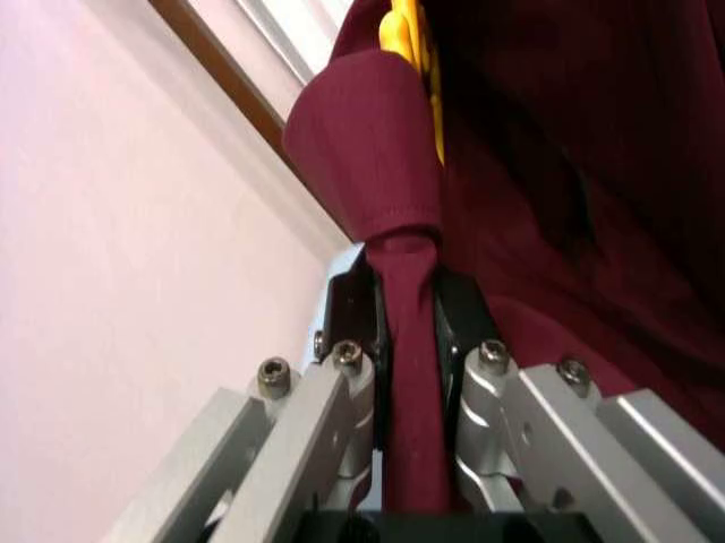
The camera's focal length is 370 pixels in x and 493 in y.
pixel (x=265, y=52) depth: 97.9 centimeters.
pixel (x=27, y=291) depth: 42.1 centimeters.
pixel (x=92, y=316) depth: 46.0 centimeters.
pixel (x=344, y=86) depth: 12.6 centimeters.
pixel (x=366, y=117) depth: 12.4 centimeters.
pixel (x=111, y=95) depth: 59.5 centimeters.
